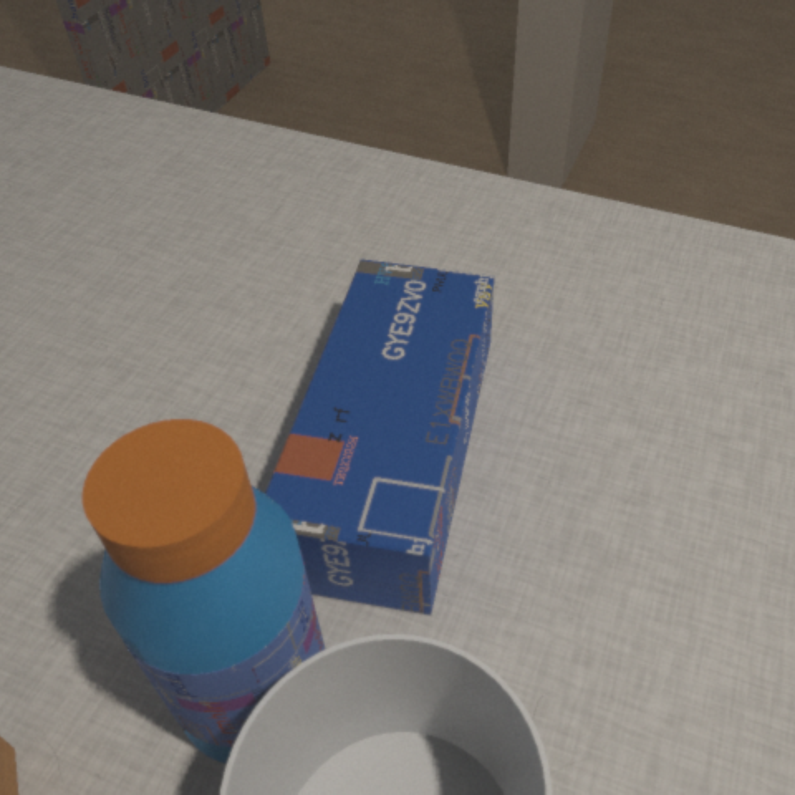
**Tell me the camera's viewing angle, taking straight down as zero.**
42 degrees

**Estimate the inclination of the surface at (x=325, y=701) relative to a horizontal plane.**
89 degrees

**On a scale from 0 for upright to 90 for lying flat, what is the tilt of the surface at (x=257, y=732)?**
1 degree

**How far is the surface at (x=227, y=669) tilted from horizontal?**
89 degrees

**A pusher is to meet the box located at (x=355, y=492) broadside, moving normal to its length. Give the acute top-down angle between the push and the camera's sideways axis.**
16 degrees

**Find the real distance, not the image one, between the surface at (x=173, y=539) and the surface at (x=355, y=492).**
8.8 centimeters

